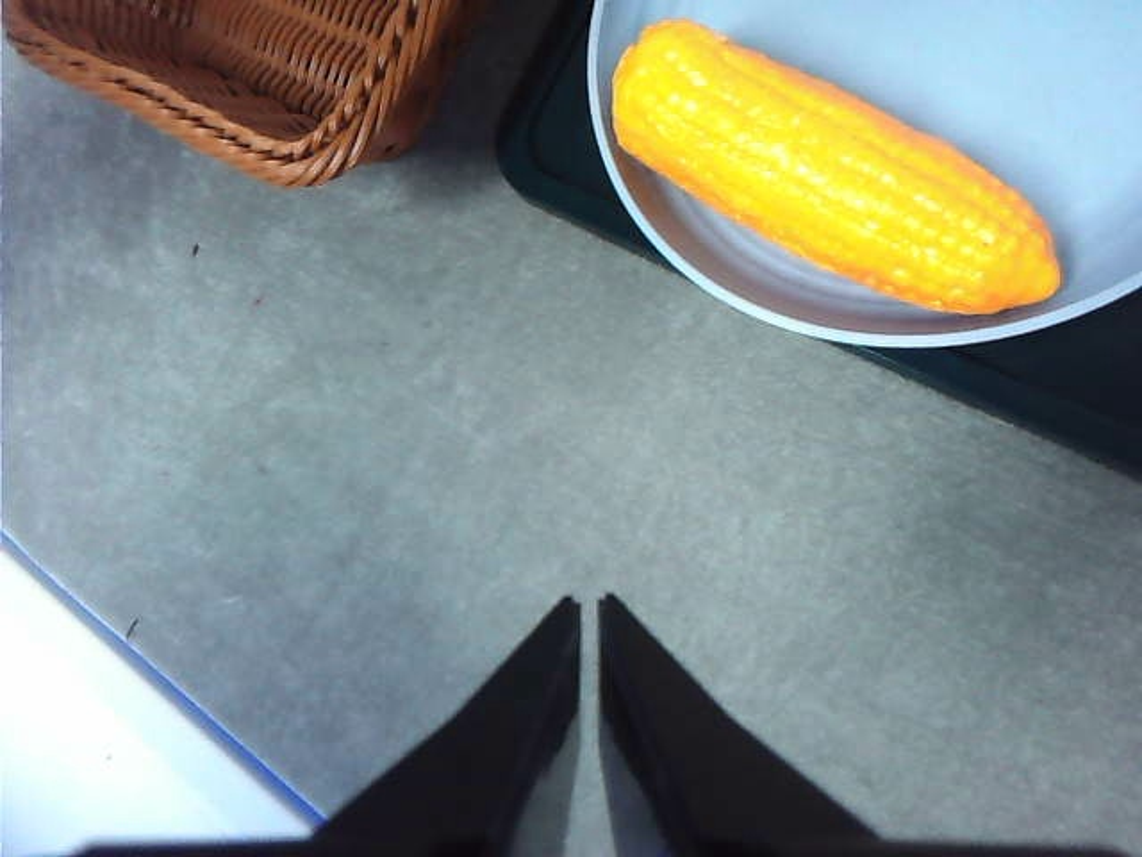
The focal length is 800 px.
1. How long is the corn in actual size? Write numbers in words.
Thirteen centimetres
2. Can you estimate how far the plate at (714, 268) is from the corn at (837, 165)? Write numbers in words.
Five centimetres
